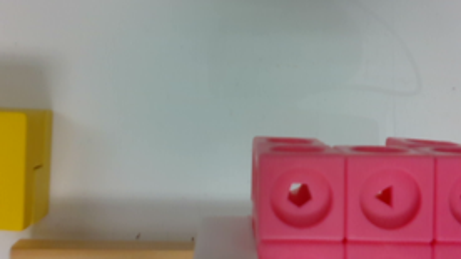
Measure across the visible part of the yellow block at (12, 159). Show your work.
Actual span ≈ 5.0 cm
Opposite edges: (12, 111), (12, 229)
Span in pixels = 229 − 111 = 118 px
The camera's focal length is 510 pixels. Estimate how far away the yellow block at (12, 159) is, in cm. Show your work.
Depth = focal length × actual span ÷ span in pixels = 510 × 5.0 ÷ 118 = 21.6 cm
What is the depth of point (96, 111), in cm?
24.4
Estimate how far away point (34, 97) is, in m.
0.243
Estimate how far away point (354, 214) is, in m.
0.106
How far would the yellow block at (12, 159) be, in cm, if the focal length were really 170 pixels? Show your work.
Depth = focal length × actual span ÷ span in pixels = 170 × 5.0 ÷ 118 = 7.2 cm
